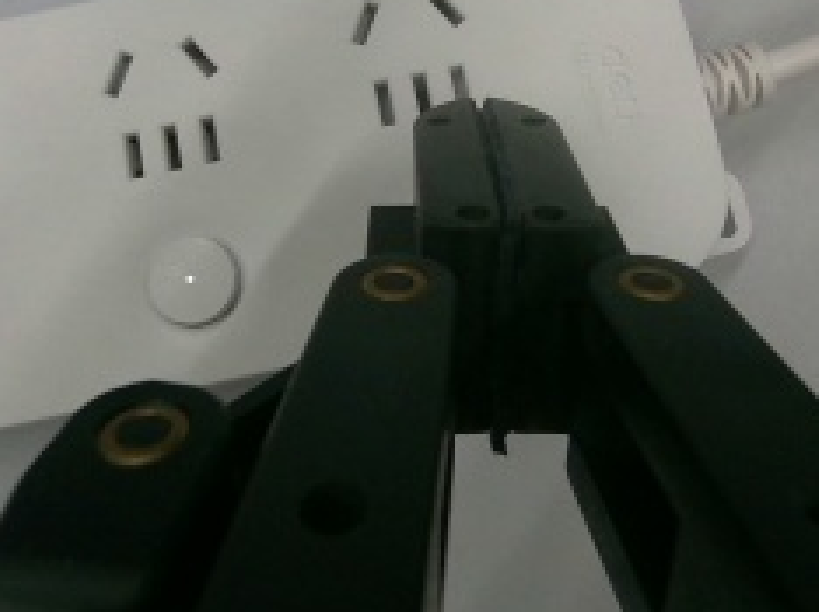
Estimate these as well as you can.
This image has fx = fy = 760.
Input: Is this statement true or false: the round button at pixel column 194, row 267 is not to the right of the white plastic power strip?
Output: false
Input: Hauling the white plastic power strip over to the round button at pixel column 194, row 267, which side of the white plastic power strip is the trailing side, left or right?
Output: left
